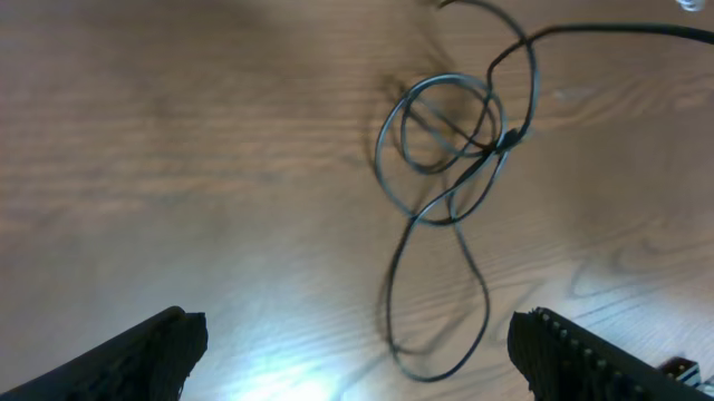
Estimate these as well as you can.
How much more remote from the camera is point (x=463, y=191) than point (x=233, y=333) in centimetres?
9.8 cm
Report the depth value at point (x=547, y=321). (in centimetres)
9.0 cm
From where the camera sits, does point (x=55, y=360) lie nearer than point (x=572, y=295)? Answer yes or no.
yes
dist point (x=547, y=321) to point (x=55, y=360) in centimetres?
33.1 cm
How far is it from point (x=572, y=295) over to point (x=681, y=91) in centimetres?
40.2 cm
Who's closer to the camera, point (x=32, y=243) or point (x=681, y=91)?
point (x=32, y=243)
